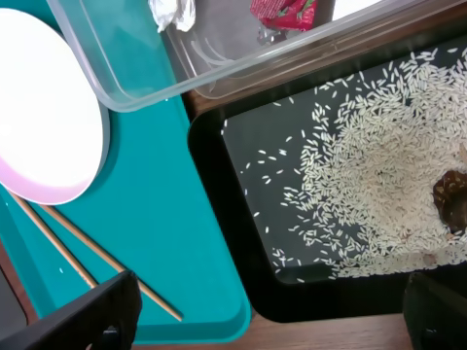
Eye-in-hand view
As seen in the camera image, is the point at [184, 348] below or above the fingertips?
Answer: Below
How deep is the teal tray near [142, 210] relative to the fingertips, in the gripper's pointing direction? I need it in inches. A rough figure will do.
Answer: 8 inches
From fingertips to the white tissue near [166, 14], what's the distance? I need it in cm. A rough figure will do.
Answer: 22 centimetres
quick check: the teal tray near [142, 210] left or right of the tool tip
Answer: Left
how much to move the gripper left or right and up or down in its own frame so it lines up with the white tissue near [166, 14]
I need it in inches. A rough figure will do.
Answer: Left 3 inches and up 3 inches
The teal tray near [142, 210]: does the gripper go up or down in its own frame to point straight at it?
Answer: Down
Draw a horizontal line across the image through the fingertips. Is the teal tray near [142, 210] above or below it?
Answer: Above
